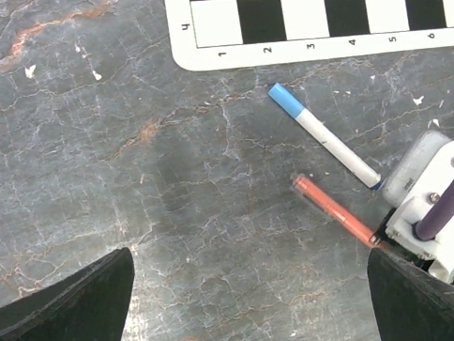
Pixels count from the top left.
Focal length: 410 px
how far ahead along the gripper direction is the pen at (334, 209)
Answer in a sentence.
The gripper's remaining advance to be level with the pen at (334, 209) is 12.8 cm.
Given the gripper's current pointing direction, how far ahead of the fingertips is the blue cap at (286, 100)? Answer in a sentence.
For the fingertips to be even with the blue cap at (286, 100), the arm must advance 19.3 cm.
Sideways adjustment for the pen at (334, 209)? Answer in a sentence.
The side offset from the fingertips to the pen at (334, 209) works out to 6.7 cm right.
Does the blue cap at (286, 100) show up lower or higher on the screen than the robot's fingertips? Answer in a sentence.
In the picture, the blue cap at (286, 100) appears higher than the robot's fingertips.
